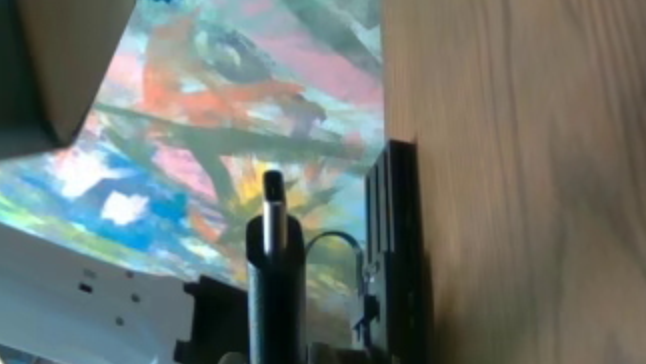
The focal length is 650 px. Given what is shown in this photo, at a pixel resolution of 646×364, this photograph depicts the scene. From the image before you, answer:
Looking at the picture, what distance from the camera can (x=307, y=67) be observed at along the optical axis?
1.000 metres

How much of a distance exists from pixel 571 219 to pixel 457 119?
0.164 m

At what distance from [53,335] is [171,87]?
74.8cm

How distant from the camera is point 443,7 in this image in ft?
1.751

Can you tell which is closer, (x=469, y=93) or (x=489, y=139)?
(x=489, y=139)

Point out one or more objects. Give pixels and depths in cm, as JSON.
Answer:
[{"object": "charger", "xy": [269, 251], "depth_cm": 8.5}]

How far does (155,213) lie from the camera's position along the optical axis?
4.539 ft

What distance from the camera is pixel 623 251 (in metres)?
0.279

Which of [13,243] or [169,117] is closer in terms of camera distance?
[13,243]

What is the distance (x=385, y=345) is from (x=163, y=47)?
26.68 inches

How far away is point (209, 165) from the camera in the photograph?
1.226 metres

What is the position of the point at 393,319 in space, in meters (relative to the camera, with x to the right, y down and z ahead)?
(0.046, 0.092, 0.448)

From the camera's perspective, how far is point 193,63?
0.998 m

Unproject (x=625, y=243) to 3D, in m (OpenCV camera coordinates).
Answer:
(0.122, 0.025, 0.279)

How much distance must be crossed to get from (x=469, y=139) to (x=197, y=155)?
2.723 feet

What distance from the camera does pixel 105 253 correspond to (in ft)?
5.060

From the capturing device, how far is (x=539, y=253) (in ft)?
1.111
